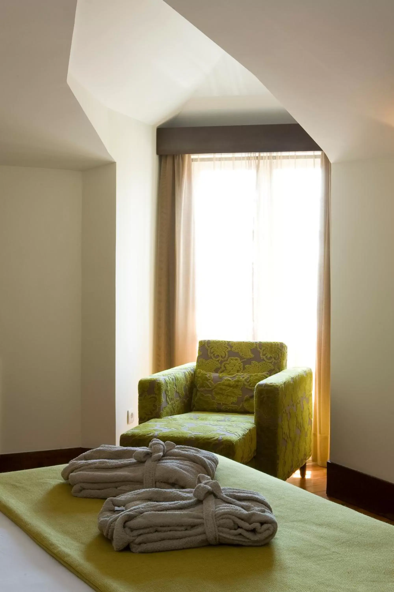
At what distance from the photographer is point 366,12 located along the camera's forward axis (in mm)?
2113

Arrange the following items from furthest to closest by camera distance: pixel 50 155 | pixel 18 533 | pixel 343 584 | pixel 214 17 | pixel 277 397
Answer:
pixel 50 155, pixel 277 397, pixel 214 17, pixel 18 533, pixel 343 584

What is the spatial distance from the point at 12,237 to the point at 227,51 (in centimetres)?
212

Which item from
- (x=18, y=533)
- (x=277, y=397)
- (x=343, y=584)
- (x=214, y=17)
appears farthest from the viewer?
(x=277, y=397)

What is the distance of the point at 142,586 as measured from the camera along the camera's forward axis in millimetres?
1273

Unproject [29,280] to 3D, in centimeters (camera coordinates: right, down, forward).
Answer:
(-117, -11, 404)

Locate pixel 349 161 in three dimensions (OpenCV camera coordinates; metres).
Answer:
(0.87, -0.76, 3.30)

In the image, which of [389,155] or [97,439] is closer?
[389,155]

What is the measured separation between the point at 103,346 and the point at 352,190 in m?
1.92

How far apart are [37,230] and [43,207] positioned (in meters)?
0.17

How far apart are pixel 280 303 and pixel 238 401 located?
889mm

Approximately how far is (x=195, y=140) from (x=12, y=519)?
3.17 m

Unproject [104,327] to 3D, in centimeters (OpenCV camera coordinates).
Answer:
(-64, 21, 397)

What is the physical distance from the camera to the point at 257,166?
4.24 meters

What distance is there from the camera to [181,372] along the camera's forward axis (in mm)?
3697

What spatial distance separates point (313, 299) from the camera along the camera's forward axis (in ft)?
13.5

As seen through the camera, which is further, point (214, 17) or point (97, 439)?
point (97, 439)

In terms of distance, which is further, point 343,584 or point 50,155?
point 50,155

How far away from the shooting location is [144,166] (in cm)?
421

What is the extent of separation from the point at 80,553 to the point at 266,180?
326cm

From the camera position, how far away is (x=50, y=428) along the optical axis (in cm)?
408

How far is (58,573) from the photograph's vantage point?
1355 mm

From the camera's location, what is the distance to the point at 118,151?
3.87m
